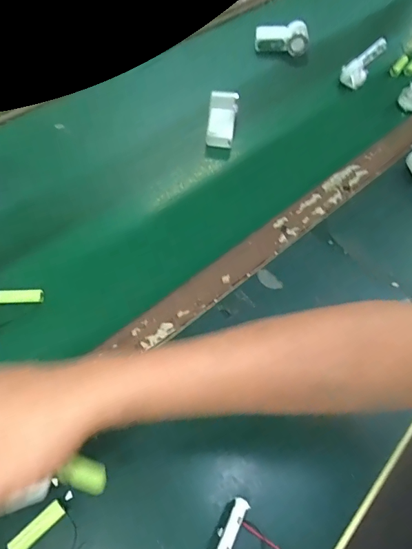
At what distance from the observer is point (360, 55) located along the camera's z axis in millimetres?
756

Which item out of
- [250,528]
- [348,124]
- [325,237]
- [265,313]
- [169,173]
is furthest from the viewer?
[348,124]

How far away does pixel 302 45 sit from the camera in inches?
31.15

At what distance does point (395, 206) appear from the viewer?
0.592 meters

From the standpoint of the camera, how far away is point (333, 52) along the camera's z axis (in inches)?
30.55

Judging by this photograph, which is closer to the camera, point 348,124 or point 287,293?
point 287,293

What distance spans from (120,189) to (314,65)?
464 millimetres

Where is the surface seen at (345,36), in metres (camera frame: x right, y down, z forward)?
(0.260, -0.444, 0.781)

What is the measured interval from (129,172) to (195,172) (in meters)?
0.097

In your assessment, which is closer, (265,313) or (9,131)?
(265,313)

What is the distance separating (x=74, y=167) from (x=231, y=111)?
0.832ft

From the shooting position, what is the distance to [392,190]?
61.1 centimetres

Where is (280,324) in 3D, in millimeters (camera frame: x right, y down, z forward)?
(50, 34, 277)

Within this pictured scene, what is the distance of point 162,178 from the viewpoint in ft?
1.991

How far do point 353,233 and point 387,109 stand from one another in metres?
0.328

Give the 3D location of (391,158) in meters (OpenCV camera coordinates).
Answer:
(0.289, -0.181, 0.650)

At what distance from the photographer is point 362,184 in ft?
2.003

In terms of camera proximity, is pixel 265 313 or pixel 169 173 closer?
pixel 265 313

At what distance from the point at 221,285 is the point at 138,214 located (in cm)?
17.0

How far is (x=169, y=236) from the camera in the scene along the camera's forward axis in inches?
23.31

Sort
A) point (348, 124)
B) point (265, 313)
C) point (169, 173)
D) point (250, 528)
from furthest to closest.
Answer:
point (348, 124), point (169, 173), point (265, 313), point (250, 528)

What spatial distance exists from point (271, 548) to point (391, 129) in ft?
2.213

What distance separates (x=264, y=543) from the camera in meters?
0.357
